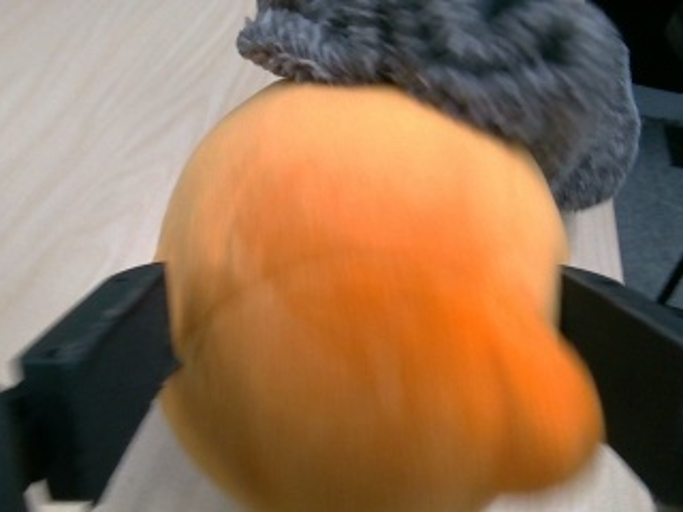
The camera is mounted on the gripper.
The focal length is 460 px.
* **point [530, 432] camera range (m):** 0.08
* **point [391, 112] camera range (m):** 0.10
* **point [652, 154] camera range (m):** 1.26
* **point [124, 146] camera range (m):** 0.26
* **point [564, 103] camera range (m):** 0.12
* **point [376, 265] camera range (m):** 0.08
